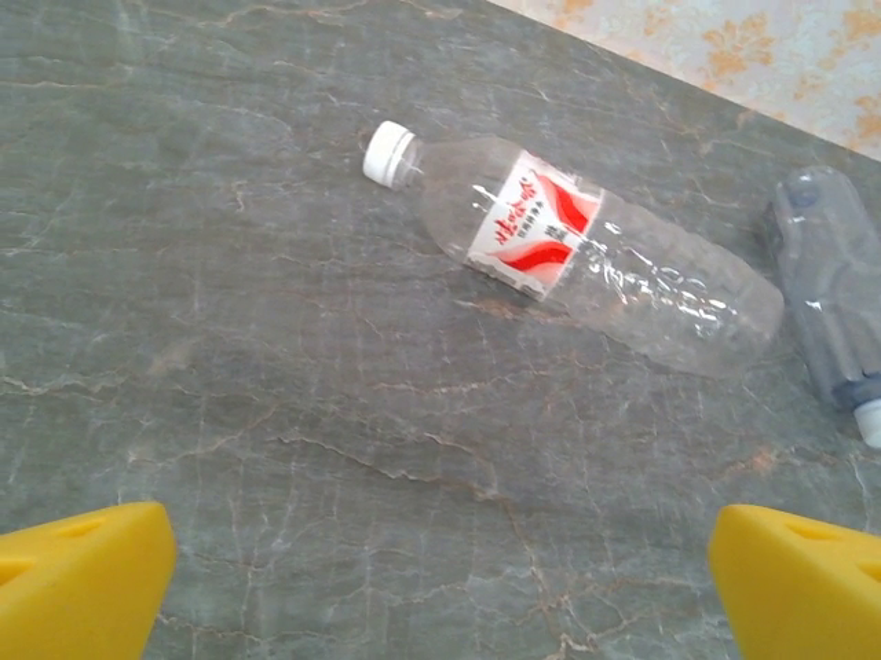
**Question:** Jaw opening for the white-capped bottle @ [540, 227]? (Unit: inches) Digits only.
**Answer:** 2.5

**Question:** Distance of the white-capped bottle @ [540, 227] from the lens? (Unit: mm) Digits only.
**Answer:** 260

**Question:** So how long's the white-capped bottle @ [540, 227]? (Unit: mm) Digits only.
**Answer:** 224

